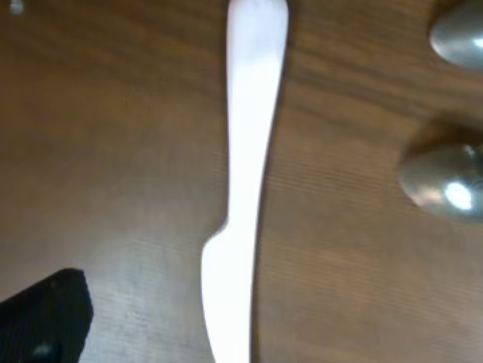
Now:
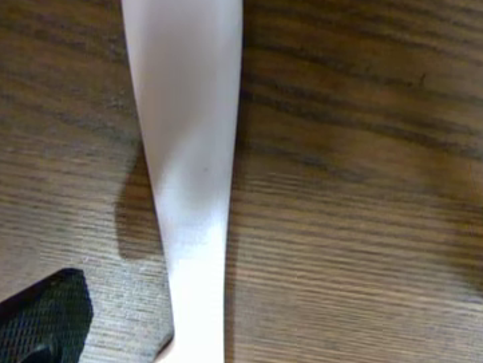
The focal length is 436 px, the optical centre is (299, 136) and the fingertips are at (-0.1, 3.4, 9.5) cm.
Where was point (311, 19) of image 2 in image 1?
[321, 35]
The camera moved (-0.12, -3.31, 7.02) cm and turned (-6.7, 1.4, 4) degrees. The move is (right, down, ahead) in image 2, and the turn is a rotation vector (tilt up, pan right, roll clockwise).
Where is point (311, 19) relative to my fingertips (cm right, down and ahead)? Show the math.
Same point in image 1: (321, 35)
Lens distortion: small
Corrected for the turn = (321, 35) rotated by (6.7, -1.4, -4) degrees = (302, -21)
Shift in y = -21 - 19 = -40 px
Pixels from centre = -21 - 136 = -157 px
Depth = (focal length * move down - pixels from centre * move ahead) / shift = (436 * (-3.31) - (-157) * 7.02) / (-40) = (-1443.16 - (-1102.14)) / (-40) = -341.02 / (-40) = 8.5 cm
Right of the camera = (x - centre x) * depth / focal length = (311 - 299) * 8.5 / 436 = 0.2 cm
Down from the camera = (y - centre y) * depth / focal length = (19 - 136) * 8.5 / 436 = -2.3 cm
From the fingertips = (right, down, depth) - fingertips = (0.2, -2.3, 8.5) - (-0.1, 3.4, 9.5) = (0.3, -5.7, -1.0) cm
Between the fingers? no
